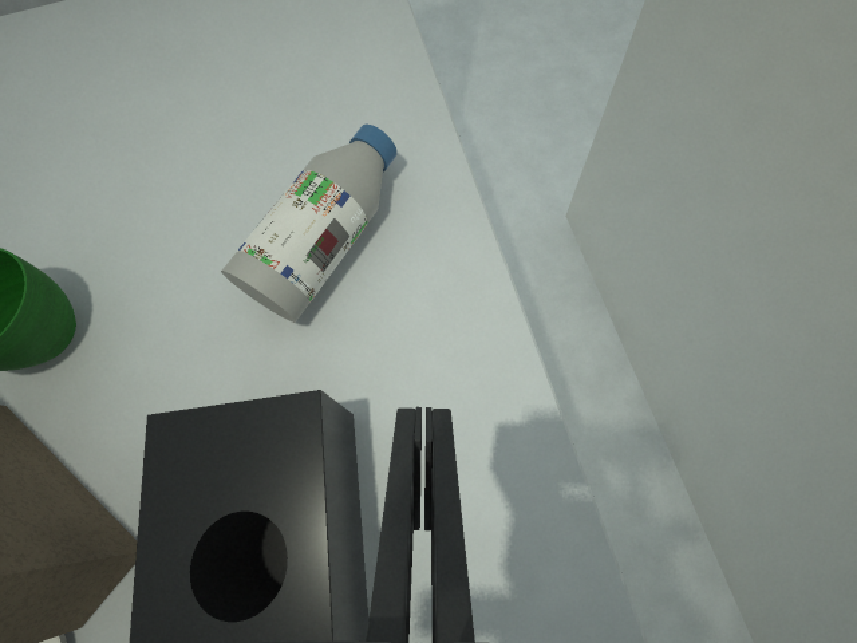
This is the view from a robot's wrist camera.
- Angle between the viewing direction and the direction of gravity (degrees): 21
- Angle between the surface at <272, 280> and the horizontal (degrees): 32
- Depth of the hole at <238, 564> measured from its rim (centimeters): 7
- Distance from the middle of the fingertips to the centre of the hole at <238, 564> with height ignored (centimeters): 9
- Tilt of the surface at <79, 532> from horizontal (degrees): 90
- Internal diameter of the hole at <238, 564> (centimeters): 4
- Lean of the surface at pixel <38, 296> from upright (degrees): 2
